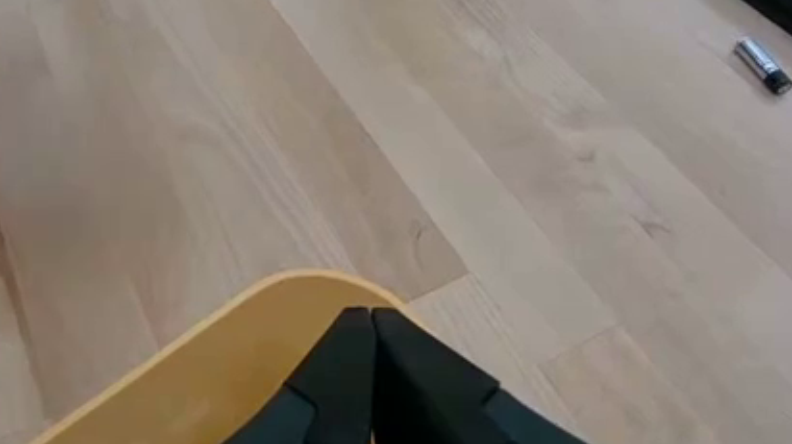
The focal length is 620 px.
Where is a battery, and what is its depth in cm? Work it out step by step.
Pixel: (756, 56)
Endpoints: (740, 39), (786, 91)
Apparent size = √((786 - 740)² + (91 - 39)²) = 69 px
Actual size ≈ 4.3 cm
Distance from the camera = focal length × actual size / apparent size = 620 × 4.3 / 69 = 38.6 cm
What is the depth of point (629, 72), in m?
0.375
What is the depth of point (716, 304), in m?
0.285
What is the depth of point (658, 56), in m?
0.385
